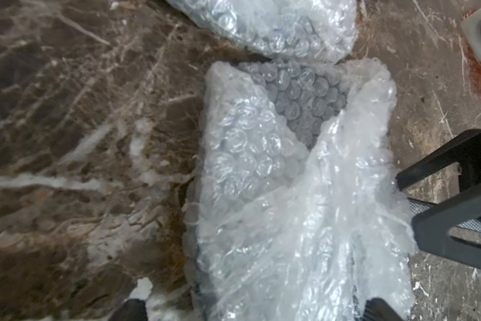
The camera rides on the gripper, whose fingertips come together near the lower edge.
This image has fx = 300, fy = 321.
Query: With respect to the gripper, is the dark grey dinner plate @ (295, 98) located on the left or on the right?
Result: I'm going with right.
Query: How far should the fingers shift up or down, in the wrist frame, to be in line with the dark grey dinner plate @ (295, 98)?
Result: Target offset 4.7 cm up.
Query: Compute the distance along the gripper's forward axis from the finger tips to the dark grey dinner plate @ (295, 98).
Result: It's 6.3 cm.
